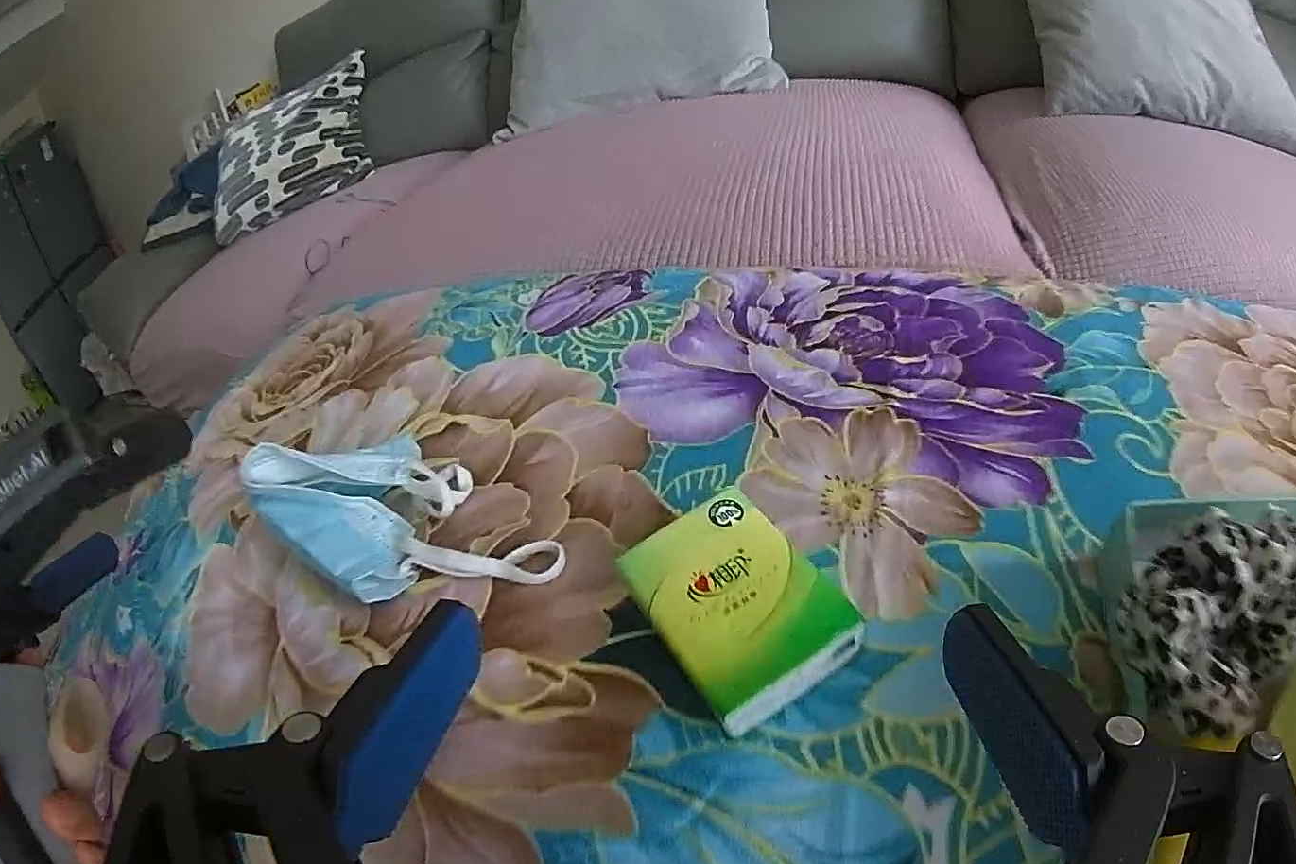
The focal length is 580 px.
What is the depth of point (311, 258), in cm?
59.1
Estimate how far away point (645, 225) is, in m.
0.397
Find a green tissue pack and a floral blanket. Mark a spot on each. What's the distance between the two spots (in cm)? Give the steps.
Green tissue pack: at (751, 621), depth ≈ 15.0 cm
Floral blanket: at (945, 438), depth ≈ 20.8 cm
Offset across the image ≈ 9.3 cm
Depth offset = 20.8 - 15.0 = 5.8 cm
Distance = sqrt(offset across the image^2 + depth offset^2) = sqrt(9.3^2 + 5.8^2) = 11.0 cm
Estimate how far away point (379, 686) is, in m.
0.075
